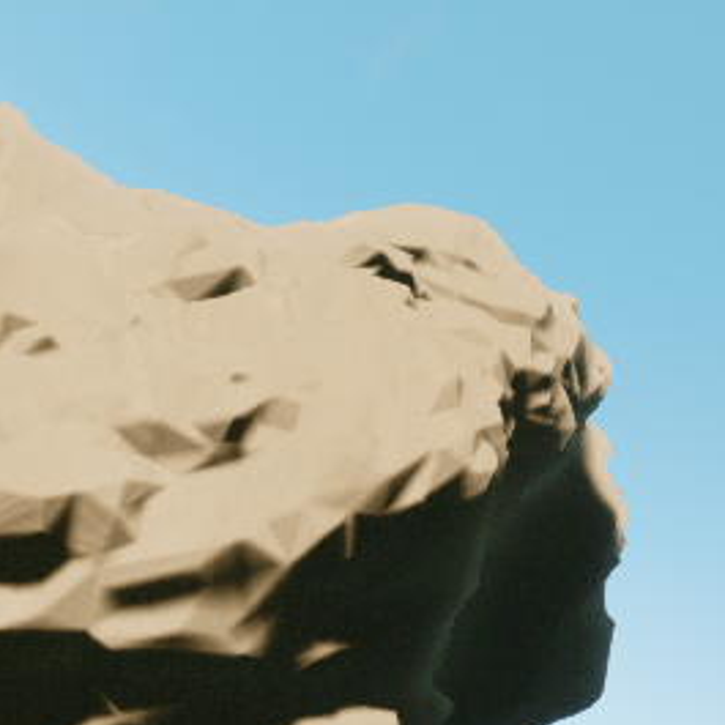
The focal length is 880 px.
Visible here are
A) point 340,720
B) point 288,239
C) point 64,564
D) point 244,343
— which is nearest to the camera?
point 64,564

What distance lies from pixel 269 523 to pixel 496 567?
10.7 meters

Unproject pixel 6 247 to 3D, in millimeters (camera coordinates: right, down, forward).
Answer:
(-6075, -1957, 14024)

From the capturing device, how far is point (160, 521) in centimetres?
1196

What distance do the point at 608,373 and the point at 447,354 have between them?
26.3 ft

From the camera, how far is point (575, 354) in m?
20.2

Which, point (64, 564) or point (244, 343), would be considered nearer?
point (64, 564)

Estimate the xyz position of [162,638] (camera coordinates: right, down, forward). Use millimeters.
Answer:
(-2698, 3639, 11721)

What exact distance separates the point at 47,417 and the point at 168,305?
3.24m

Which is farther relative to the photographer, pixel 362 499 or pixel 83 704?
pixel 362 499

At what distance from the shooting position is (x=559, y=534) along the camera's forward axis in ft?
74.9

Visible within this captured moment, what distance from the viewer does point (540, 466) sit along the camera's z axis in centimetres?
1901

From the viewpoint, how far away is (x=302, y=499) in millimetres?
12741

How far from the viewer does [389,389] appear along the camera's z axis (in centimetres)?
1428

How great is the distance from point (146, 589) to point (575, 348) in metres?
11.6

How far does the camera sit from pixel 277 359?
1407cm

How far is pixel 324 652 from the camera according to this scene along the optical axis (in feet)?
42.0

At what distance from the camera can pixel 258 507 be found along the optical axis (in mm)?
12505

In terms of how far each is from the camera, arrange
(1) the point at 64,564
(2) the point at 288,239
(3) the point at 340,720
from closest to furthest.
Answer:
(1) the point at 64,564, (3) the point at 340,720, (2) the point at 288,239

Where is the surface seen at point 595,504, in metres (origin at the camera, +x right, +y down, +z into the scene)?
(5.38, 3.34, 23.65)

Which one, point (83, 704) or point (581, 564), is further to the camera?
point (581, 564)

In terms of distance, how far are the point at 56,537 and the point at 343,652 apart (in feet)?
14.5

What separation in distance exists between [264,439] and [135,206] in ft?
29.5
